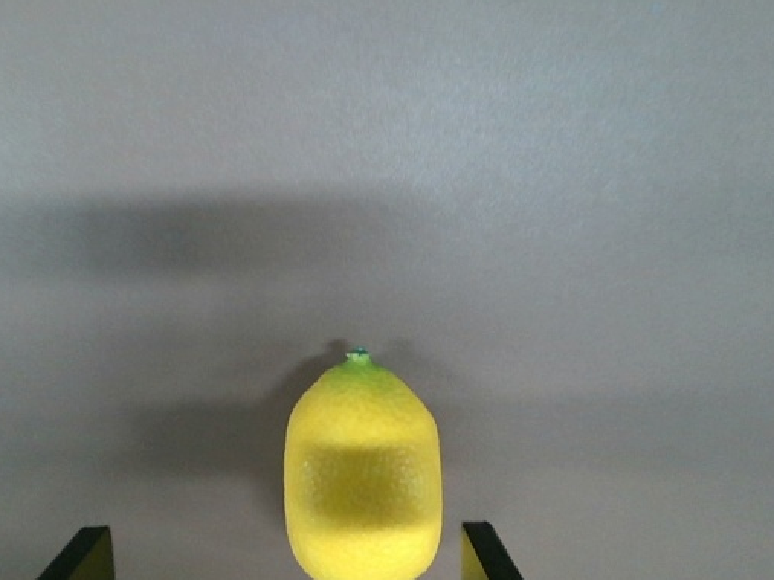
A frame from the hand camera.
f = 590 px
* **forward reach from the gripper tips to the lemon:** 1 inch
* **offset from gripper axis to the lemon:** 1 inch right, then 0 inches up
